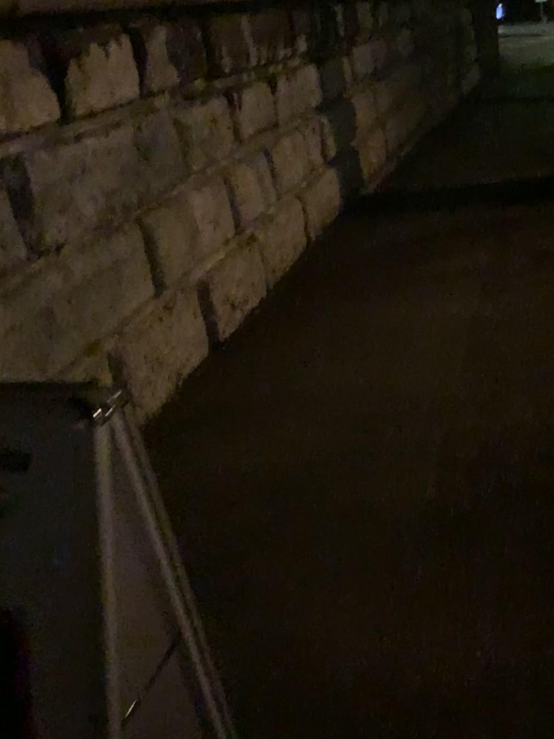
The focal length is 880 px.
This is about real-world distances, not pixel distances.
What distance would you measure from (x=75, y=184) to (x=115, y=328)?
0.62m

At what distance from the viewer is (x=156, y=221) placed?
419 cm

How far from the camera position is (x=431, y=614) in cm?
242

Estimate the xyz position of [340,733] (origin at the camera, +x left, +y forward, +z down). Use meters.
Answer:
(-0.15, 2.05, 0.83)

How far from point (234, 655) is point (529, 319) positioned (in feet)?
9.32

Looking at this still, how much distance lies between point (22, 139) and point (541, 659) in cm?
244

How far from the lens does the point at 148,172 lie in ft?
13.6

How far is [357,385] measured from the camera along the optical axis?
404 centimetres

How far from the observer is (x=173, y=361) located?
4248 millimetres

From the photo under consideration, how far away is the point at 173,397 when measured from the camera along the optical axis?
13.5ft

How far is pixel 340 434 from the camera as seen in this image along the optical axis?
358cm

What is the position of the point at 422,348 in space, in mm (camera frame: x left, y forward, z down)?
(-725, 4361, -105)

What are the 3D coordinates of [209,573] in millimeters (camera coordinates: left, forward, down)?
(206, 2720, 627)

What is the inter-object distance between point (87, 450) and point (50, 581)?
158 millimetres

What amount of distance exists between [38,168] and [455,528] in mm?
1998

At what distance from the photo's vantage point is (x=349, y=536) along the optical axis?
9.31 feet

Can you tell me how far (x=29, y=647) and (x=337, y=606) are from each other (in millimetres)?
1554

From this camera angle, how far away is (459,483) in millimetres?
3085
